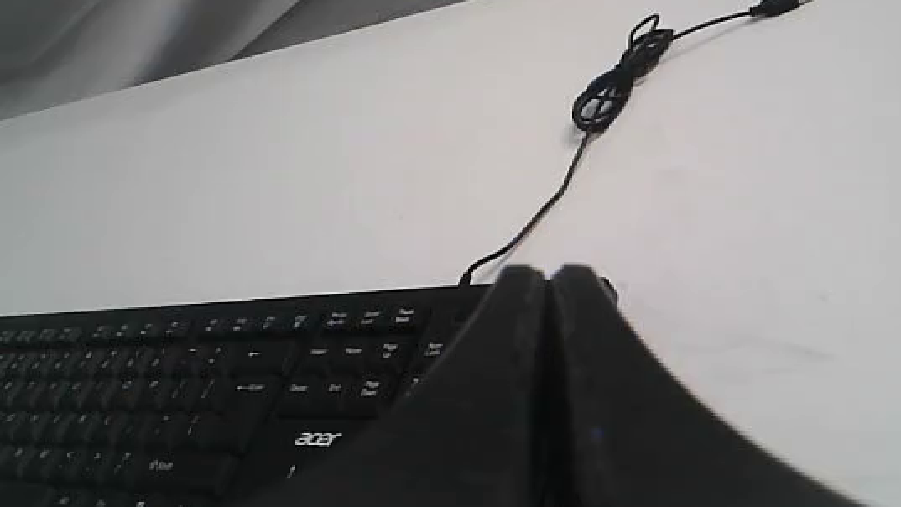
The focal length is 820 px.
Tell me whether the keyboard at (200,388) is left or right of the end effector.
The keyboard at (200,388) is positioned to the gripper's left.
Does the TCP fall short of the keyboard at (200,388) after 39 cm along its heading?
No
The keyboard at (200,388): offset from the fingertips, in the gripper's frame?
The hand-frame displacement from the fingertips to the keyboard at (200,388) is 15.7 cm to the left, 17.6 cm down and 22.9 cm forward.
